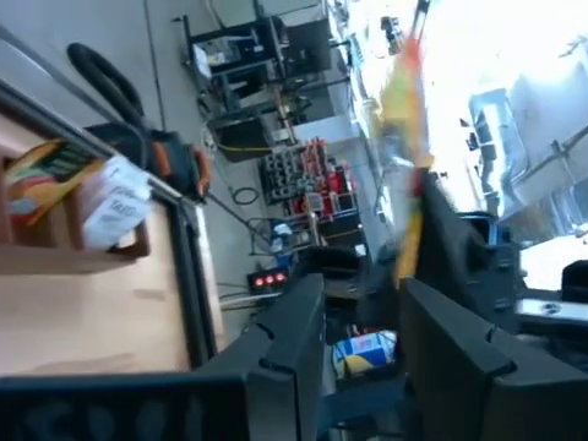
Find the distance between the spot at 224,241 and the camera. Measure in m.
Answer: 3.83 meters
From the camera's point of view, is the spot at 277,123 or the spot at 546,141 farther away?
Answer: The spot at 277,123
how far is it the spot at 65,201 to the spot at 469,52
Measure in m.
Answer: 4.49 meters
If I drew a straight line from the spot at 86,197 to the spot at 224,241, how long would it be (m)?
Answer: 3.50 meters
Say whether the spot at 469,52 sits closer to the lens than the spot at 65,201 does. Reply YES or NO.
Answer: NO
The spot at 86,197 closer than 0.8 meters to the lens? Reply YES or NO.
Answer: YES
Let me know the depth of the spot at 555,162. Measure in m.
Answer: 3.17 meters
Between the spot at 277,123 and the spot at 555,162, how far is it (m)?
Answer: 3.10 meters
